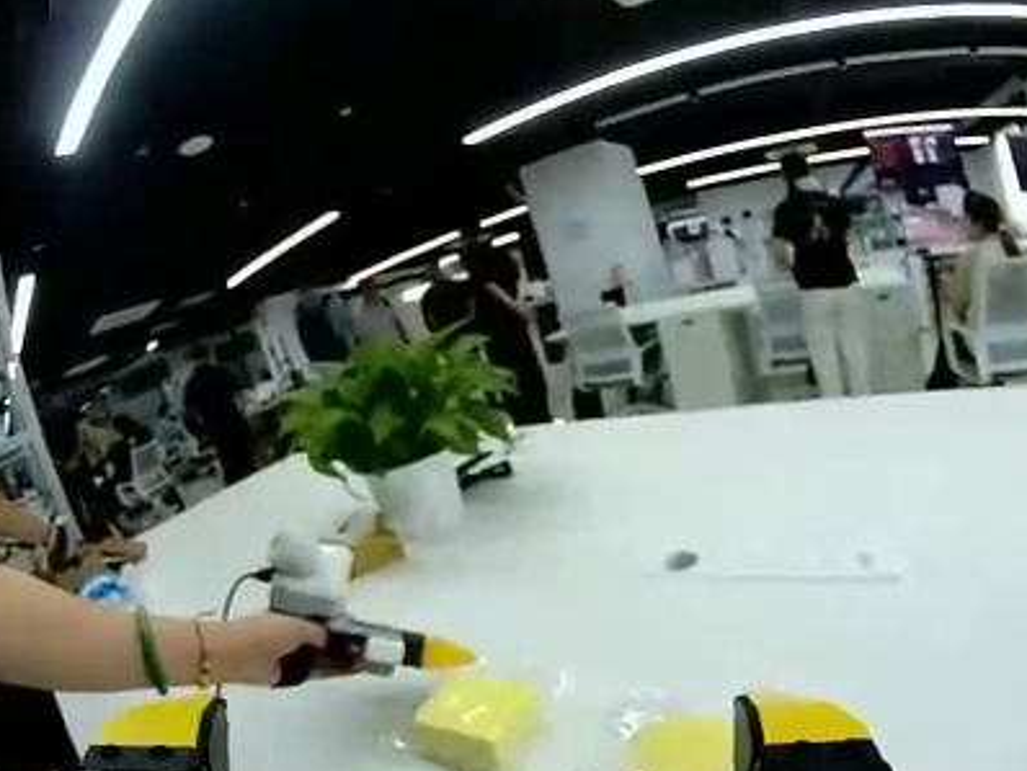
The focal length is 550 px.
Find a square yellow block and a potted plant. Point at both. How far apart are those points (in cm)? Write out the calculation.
Square yellow block: at (478, 720), depth ~ 38.3 cm
Potted plant: at (403, 408), depth ~ 79.8 cm
Gap across the image ~ 29.8 cm
Depth gap = 79.8 - 38.3 = 41.5 cm
Straight-line distance = sqrt(gap across the image**2 + depth gap**2) = sqrt(29.8**2 + 41.5**2) = 51.1 cm
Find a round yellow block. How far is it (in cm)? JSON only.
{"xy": [685, 751], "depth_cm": 29.6}
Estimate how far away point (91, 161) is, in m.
2.260
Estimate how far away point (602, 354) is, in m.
3.487
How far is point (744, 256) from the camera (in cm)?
495.3
